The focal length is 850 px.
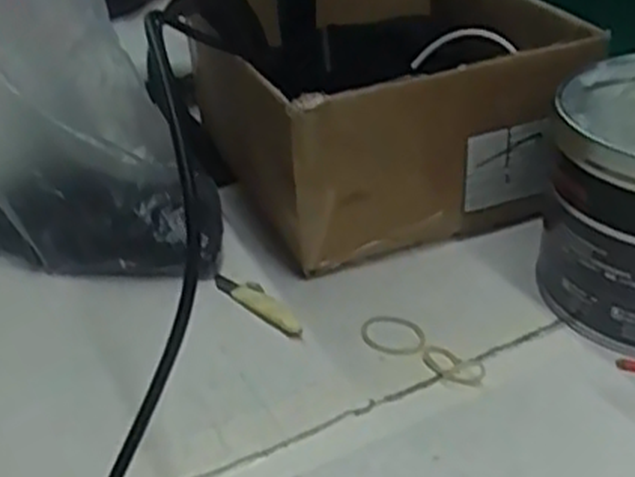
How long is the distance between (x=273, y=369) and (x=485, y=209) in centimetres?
15.9

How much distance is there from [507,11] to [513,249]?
0.504 ft

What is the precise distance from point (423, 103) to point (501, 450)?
178 millimetres

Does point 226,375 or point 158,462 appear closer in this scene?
point 158,462

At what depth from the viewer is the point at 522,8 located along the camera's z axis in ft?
1.68

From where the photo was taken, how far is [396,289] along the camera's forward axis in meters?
0.45

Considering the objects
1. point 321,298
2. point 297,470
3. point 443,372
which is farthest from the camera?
point 321,298

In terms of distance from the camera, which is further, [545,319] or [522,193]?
[522,193]

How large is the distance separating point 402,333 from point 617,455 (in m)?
0.12

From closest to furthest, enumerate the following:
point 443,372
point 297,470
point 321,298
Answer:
point 297,470
point 443,372
point 321,298

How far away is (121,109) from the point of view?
48.8cm

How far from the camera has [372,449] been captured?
361 mm

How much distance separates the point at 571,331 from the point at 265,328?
0.15 metres

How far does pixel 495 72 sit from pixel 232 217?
0.18 meters

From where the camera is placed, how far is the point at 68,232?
485 millimetres

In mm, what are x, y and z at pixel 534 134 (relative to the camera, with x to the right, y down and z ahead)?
(119, -57, 464)

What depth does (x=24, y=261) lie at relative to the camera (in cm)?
49.3

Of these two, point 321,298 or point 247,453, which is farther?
point 321,298

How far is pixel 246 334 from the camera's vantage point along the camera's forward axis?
430 millimetres

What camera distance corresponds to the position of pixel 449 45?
0.55 metres

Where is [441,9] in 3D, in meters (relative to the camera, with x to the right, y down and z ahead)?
(0.089, -0.164, 0.606)

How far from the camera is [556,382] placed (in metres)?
0.38

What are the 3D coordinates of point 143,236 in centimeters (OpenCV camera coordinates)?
(-9.6, -0.1, 46.7)
